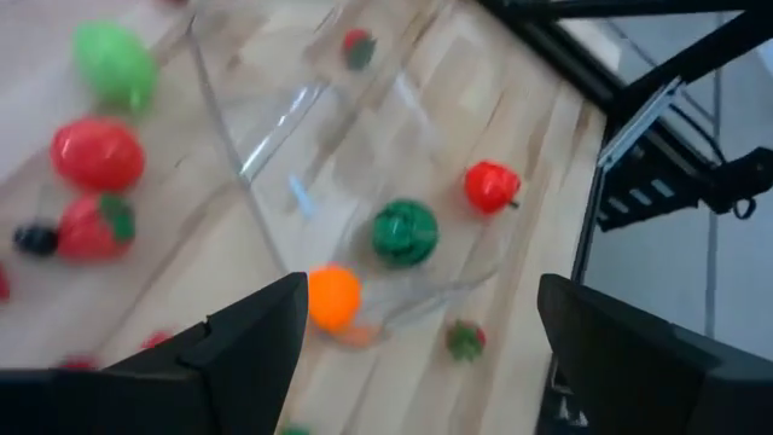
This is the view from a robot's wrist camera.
On a round trip from its current spot to the green ball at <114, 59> and back, does the gripper's outbound leg head left in the camera view?
Answer:
Yes
Reading the picture downward from its upper edge, which comes last, the red tomato at <98, 156> or the green ball?
Answer:
The red tomato
Would the green ball survive a crop that discards the left half of the image?
Answer:
No
Which border of the image, left or right, is farther from the red tomato at <98, 156>?
Answer:
Right
